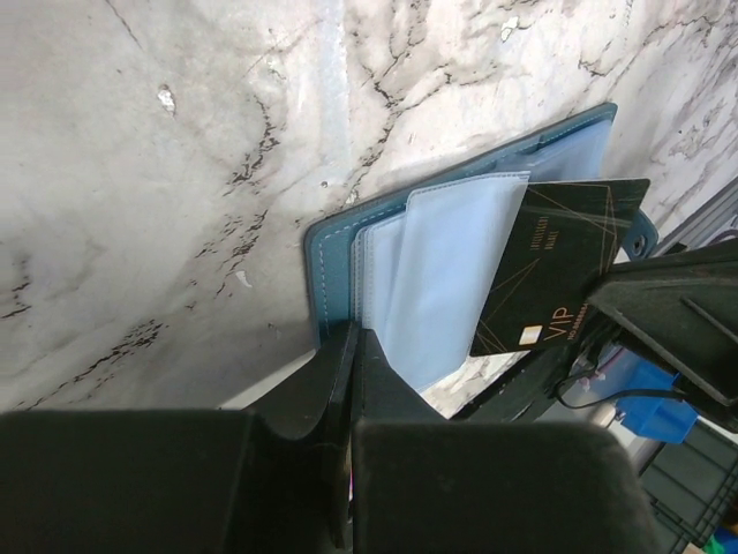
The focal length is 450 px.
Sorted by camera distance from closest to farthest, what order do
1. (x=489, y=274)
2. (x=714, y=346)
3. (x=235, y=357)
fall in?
(x=235, y=357)
(x=489, y=274)
(x=714, y=346)

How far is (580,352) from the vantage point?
387 mm

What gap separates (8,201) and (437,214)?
104 mm

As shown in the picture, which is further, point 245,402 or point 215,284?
point 245,402

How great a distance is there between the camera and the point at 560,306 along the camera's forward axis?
0.633 feet

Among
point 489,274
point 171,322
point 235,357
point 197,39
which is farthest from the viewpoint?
point 489,274

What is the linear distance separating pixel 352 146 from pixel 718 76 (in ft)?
0.924

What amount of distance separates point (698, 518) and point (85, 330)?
2849 mm

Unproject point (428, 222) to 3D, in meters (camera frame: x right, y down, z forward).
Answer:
(0.017, -0.018, 0.138)

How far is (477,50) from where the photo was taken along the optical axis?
125 millimetres

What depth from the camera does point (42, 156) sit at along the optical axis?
0.239 ft

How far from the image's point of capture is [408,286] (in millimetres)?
149

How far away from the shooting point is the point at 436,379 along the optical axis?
0.195 meters

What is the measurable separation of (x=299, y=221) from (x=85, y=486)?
0.294ft

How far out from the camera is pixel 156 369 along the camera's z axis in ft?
0.363

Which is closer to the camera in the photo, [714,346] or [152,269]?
[152,269]

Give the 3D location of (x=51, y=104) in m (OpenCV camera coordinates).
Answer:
(-0.050, -0.028, 0.070)

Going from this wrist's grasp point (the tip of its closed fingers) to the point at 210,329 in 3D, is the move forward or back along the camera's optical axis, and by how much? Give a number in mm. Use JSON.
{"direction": "back", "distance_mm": 34}

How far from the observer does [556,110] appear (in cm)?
16.9

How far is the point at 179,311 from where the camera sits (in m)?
0.106

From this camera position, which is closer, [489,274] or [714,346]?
[489,274]

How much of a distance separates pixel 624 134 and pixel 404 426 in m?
0.241

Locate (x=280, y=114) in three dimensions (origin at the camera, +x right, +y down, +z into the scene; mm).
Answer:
(-20, -36, 97)

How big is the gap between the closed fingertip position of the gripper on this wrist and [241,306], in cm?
4.4

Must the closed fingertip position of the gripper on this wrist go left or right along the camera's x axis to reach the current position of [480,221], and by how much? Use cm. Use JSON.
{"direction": "right", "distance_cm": 4.3}

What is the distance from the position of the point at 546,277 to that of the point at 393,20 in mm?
116

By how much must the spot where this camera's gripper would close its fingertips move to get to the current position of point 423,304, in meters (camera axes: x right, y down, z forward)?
(0.024, -0.011, 0.010)
